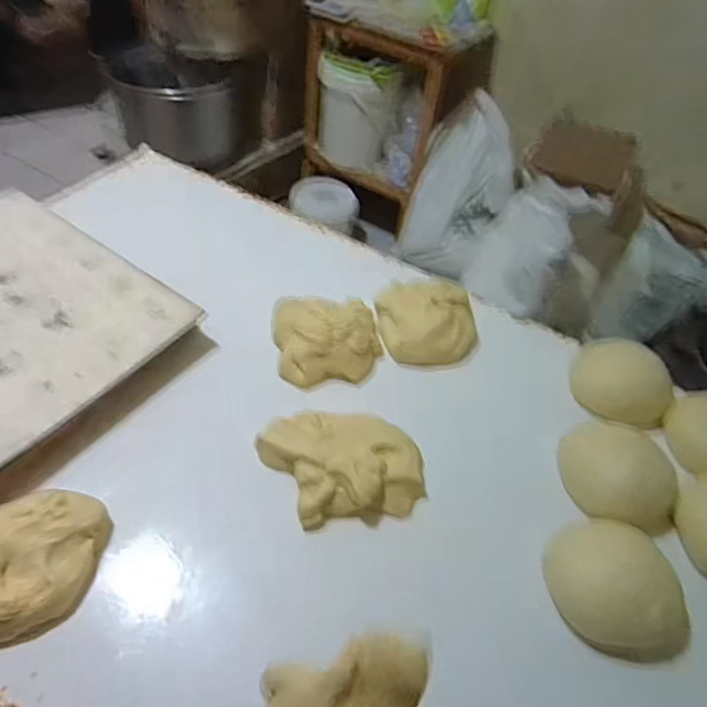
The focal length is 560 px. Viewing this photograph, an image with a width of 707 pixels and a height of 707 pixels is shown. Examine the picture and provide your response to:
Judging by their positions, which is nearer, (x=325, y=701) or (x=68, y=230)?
(x=325, y=701)

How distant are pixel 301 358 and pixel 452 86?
177.8cm

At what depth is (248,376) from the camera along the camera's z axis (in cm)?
98.6

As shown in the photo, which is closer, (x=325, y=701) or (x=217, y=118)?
(x=325, y=701)

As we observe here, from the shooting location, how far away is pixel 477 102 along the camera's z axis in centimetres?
221.3

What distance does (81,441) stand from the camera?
33.56 inches

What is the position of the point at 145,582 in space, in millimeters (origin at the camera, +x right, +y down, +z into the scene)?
(-280, 302, 732)

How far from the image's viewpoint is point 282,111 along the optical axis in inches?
101.13

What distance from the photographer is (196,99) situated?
2269 millimetres

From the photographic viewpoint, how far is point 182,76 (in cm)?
217.5

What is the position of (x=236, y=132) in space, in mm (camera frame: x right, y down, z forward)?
(-548, -1018, 2498)

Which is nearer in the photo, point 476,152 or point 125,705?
point 125,705

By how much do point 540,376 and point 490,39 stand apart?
5.607 ft

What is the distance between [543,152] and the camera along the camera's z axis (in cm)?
206.0

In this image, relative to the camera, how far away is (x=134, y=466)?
0.843 metres

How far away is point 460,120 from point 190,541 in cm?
200.8

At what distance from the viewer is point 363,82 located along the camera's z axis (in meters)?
2.201

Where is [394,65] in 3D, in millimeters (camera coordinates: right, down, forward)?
(149, -1102, 2102)

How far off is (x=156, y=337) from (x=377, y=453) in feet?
1.387

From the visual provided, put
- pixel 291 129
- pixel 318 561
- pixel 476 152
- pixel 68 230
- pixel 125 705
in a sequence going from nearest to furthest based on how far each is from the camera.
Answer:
1. pixel 125 705
2. pixel 318 561
3. pixel 68 230
4. pixel 476 152
5. pixel 291 129

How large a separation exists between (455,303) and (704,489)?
0.504 metres

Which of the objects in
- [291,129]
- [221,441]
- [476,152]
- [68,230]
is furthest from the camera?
[291,129]

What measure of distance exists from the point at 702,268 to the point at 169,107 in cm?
205.2
